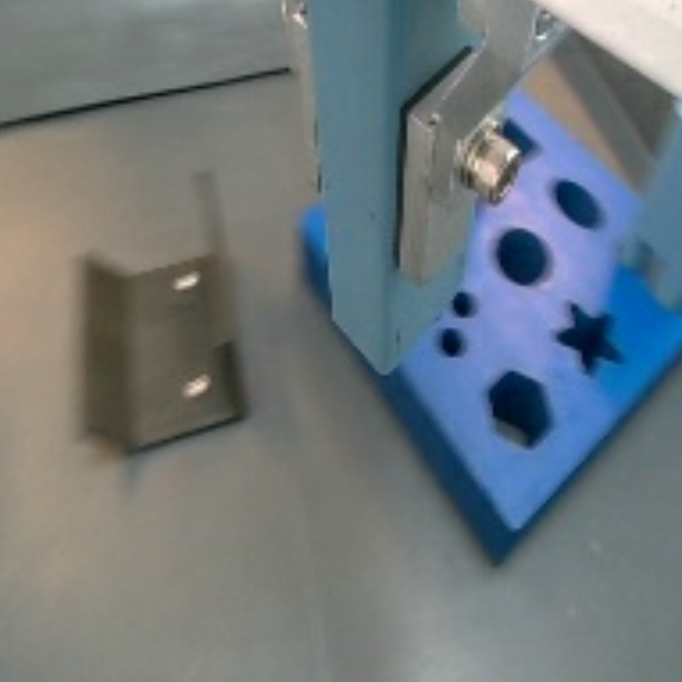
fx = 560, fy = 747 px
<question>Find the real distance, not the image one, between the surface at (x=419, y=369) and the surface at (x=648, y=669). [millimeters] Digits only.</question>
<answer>193</answer>
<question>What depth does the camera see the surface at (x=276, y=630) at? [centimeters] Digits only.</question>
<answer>35.0</answer>
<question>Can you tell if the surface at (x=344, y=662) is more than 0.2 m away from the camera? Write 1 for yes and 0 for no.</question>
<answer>1</answer>
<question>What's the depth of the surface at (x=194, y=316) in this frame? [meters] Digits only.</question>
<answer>0.442</answer>
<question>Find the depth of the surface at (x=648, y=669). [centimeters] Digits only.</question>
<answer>33.5</answer>
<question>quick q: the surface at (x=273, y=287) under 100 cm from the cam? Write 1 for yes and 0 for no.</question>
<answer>1</answer>
